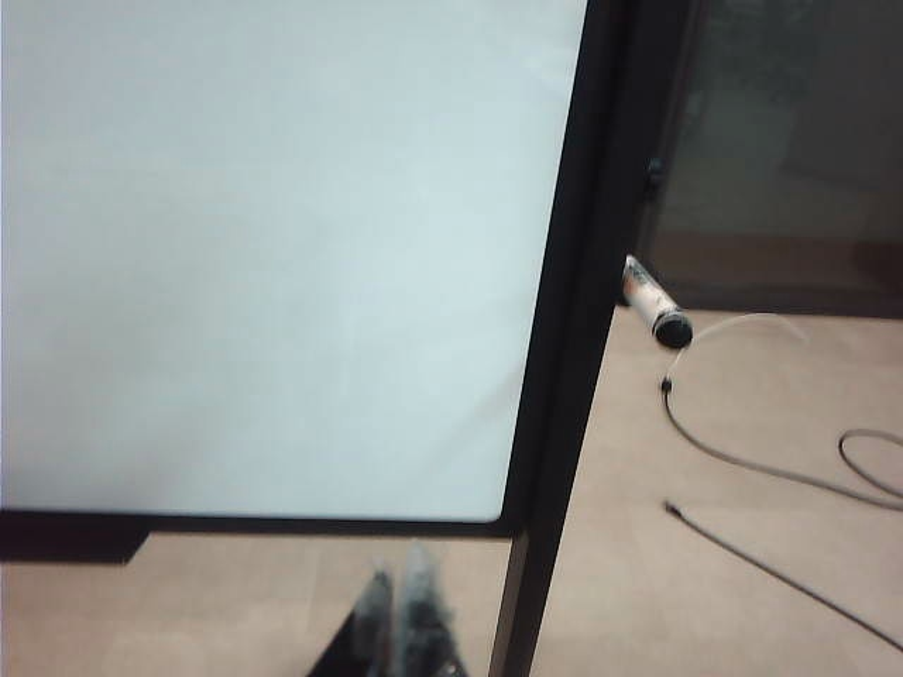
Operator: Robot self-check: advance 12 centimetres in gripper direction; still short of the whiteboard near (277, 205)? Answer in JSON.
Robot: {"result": true}
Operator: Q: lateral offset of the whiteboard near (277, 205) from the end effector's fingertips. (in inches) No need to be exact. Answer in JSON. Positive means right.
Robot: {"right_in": -3}
